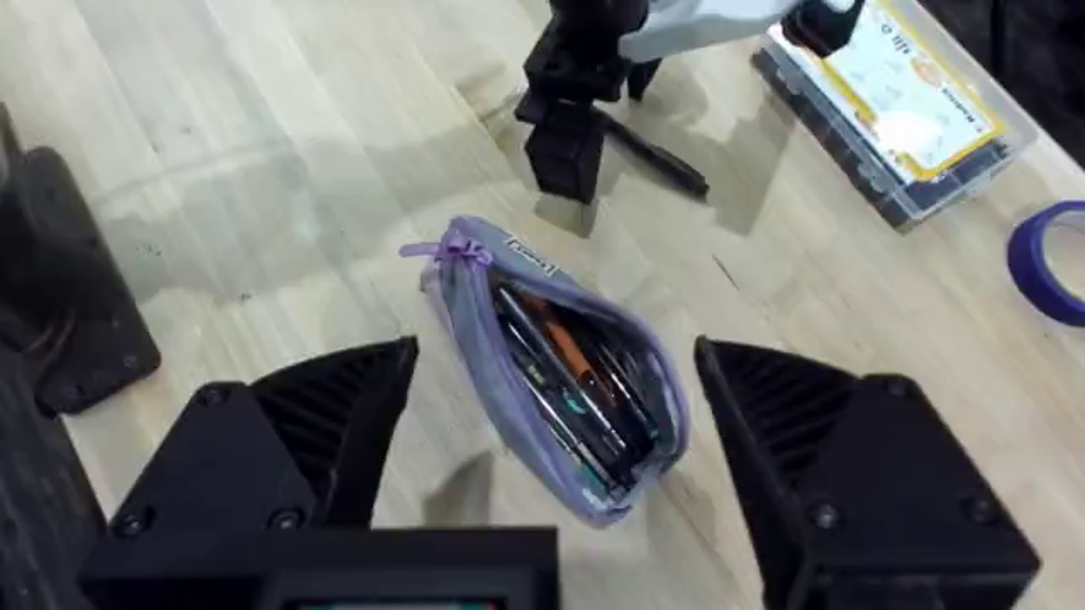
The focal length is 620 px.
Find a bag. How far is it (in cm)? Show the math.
Location: (560, 382)
Opposite edges: (463, 215), (642, 483)
Apparent size = √((642 - 463)² + (483 - 215)²) = 322 px
True size ≈ 20.9 cm
Depth = focal length · true size / apparent size = 620 · 20.9 / 322 = 40.2 cm
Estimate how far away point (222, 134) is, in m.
0.489
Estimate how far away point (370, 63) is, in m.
0.515
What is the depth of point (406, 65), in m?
0.516
